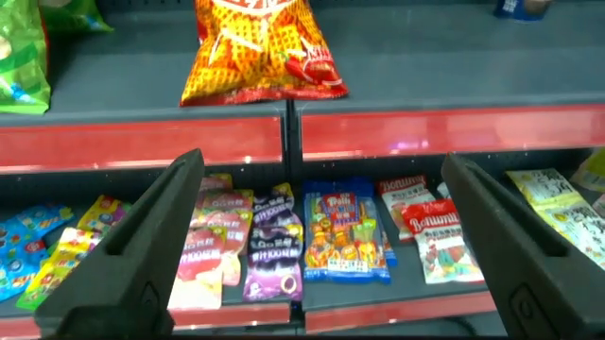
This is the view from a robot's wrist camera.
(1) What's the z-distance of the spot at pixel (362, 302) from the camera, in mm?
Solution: ~537 mm
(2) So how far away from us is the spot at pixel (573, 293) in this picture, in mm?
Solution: ~70 mm
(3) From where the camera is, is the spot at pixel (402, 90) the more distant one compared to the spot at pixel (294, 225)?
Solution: no
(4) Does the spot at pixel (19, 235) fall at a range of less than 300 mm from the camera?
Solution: no
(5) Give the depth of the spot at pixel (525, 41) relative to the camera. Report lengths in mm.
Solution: ~379 mm
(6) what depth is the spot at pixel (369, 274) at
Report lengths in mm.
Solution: ~547 mm
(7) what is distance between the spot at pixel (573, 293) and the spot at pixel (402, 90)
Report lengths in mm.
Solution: ~245 mm
